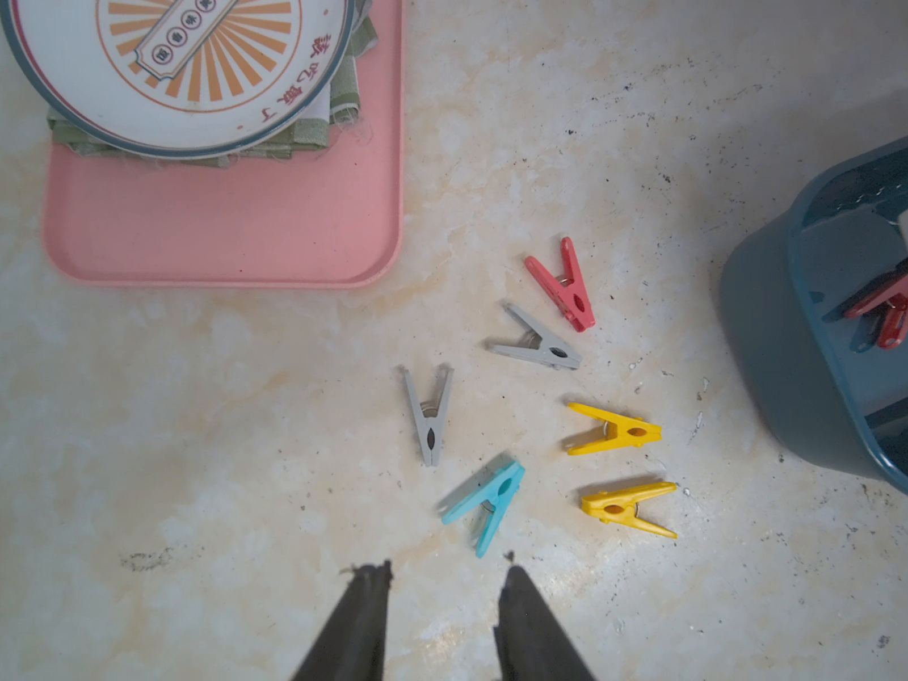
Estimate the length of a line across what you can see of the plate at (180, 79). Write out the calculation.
True size ≈ 16.3 cm
Edge pixels: (29, 79), (329, 79)
Size in the image = 329 − 29 = 300 px
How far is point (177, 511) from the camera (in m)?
0.227
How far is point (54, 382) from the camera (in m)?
0.234
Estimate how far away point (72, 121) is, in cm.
21.1
